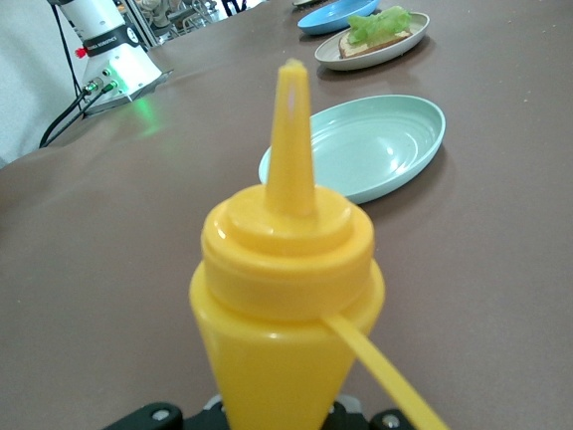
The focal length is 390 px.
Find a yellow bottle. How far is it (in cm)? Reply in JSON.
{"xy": [288, 263], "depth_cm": 7.3}
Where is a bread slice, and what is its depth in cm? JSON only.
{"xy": [350, 50], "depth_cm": 64.7}
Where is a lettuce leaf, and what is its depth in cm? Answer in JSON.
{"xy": [372, 30], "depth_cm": 61.8}
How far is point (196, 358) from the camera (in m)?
0.286
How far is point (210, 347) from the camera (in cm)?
8.1
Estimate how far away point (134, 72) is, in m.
1.012
